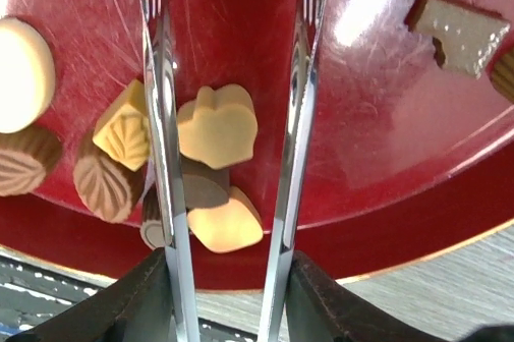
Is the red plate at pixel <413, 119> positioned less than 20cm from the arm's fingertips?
Yes.

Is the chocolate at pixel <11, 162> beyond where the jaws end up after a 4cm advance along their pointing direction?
No.

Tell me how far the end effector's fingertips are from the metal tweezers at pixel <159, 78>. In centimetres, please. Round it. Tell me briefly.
Approximately 7cm.

